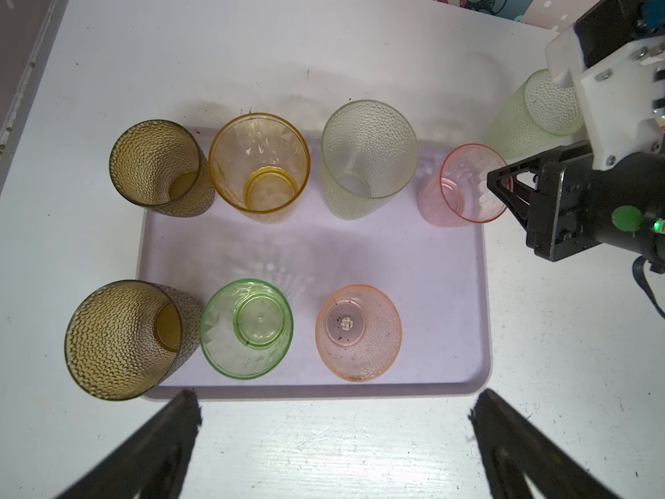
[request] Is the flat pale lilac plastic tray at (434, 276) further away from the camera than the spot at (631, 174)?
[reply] yes
